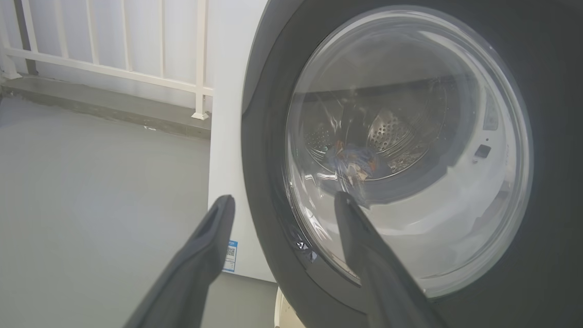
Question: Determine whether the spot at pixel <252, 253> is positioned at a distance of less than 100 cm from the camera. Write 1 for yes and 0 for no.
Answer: 1

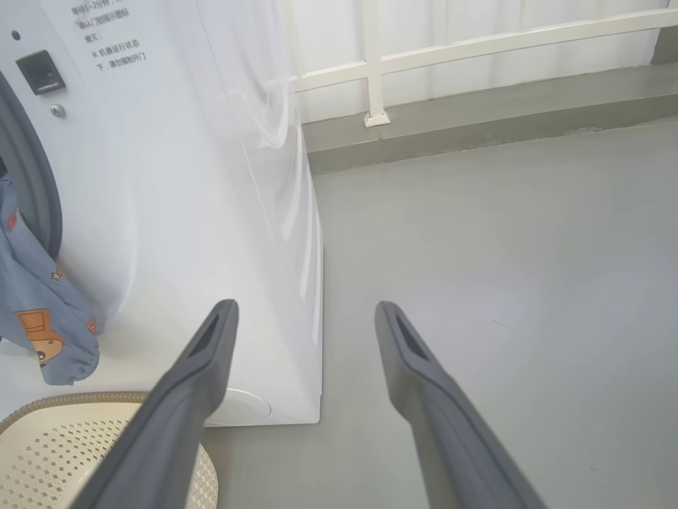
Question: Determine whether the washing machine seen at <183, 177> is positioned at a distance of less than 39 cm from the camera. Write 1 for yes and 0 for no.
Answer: 1

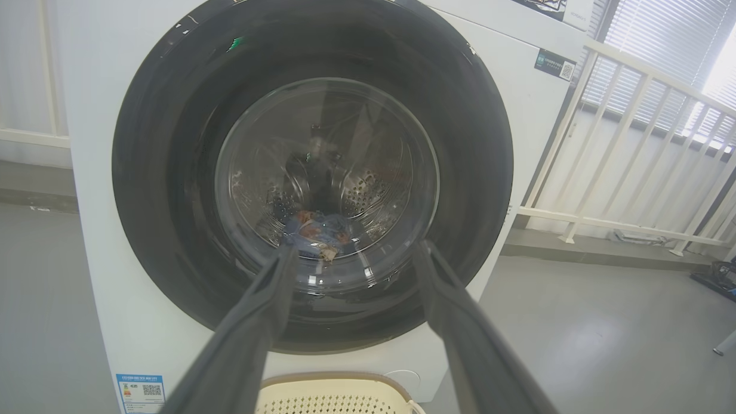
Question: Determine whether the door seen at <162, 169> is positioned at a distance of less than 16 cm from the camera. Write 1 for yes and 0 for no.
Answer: 0

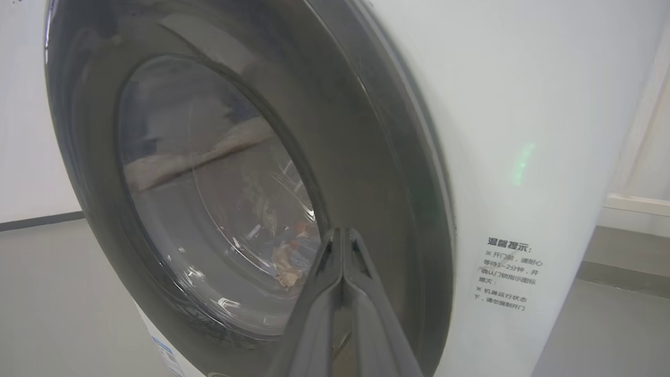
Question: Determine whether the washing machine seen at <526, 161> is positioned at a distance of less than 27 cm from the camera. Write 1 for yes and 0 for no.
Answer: 1

